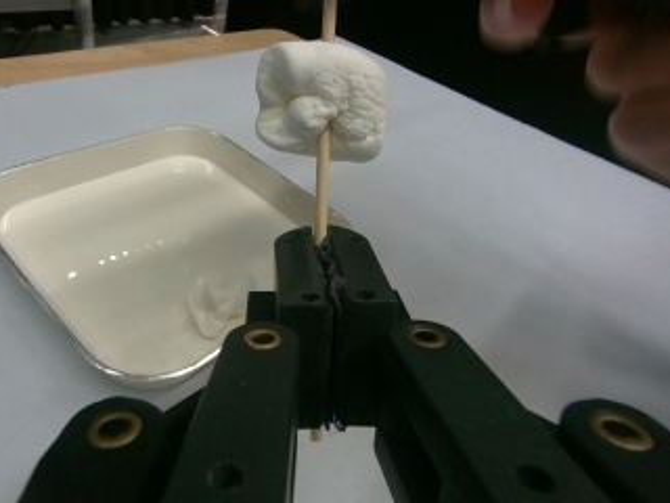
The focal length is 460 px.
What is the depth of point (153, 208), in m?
0.258
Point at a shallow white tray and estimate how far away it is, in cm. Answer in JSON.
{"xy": [139, 214], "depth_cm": 25.2}
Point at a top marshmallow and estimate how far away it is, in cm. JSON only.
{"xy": [321, 86], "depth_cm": 11.2}
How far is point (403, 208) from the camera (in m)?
0.308
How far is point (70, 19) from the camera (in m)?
1.767
